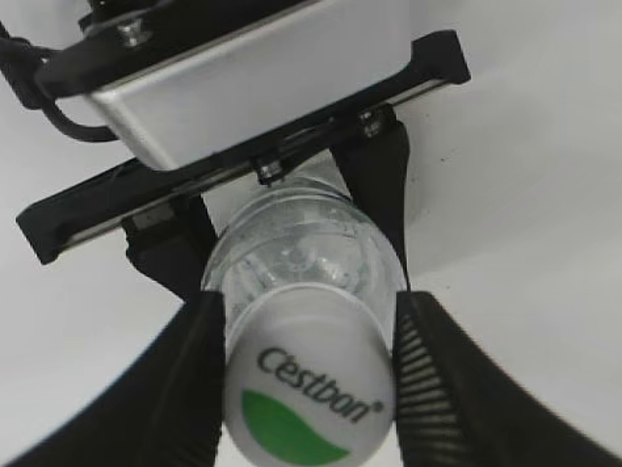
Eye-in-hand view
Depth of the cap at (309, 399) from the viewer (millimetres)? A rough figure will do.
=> 102 millimeters.
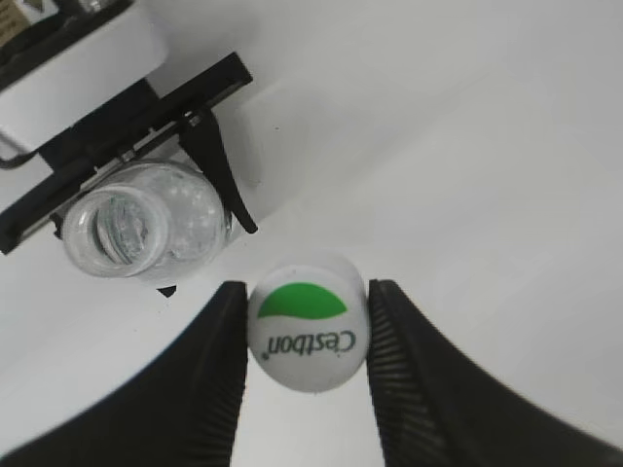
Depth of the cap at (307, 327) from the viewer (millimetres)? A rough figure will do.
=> 104 millimeters.
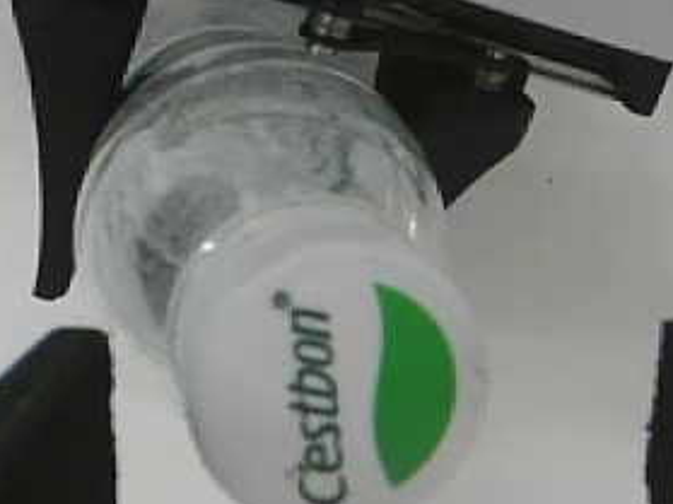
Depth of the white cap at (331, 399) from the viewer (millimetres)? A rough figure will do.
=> 112 millimeters.
